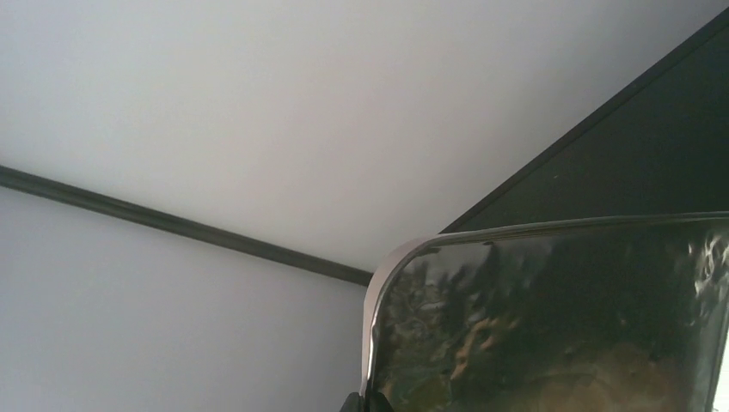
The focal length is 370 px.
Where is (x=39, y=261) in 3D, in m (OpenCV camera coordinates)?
(-0.582, 0.099, 0.667)

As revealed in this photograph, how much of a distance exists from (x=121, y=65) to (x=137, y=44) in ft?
0.167

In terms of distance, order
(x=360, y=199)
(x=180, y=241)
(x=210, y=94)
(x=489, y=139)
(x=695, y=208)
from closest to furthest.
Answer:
(x=695, y=208), (x=210, y=94), (x=489, y=139), (x=360, y=199), (x=180, y=241)

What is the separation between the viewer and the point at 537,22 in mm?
428

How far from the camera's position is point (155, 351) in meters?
0.675

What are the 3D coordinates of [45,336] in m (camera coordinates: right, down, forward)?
(-0.527, 0.216, 0.615)

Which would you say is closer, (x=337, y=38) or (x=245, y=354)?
(x=337, y=38)

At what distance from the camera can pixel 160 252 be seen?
0.772 m

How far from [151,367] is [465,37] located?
28.86 inches

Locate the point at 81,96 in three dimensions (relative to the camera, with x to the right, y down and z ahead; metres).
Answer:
(-0.419, -0.166, 0.552)

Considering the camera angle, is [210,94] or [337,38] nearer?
[337,38]

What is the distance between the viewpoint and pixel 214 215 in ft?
2.556

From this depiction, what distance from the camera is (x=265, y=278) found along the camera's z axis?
0.850 m

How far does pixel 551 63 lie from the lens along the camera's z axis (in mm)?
469

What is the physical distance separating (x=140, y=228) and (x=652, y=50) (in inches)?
36.04

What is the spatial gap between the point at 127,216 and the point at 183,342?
28.1 cm

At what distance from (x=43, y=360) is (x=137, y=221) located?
28.2cm

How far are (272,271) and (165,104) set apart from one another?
17.59 inches

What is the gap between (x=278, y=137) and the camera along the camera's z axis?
1.947ft

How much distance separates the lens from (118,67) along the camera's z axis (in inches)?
19.95

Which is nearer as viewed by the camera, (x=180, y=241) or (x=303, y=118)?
(x=303, y=118)

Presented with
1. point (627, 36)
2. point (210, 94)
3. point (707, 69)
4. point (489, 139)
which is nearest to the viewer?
point (707, 69)

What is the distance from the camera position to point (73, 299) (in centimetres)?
66.0
